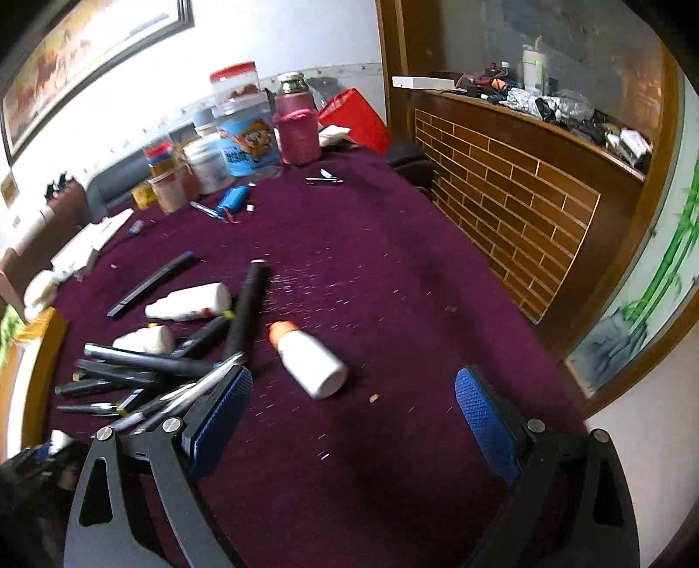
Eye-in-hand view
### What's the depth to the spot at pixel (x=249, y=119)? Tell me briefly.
Approximately 35.3 centimetres.

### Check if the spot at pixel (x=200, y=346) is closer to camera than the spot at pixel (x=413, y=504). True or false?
false

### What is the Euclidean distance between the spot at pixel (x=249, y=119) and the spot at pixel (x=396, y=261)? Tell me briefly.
My estimate is 34.5 centimetres.

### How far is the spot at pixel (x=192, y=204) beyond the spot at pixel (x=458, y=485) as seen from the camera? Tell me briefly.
28.6 centimetres.

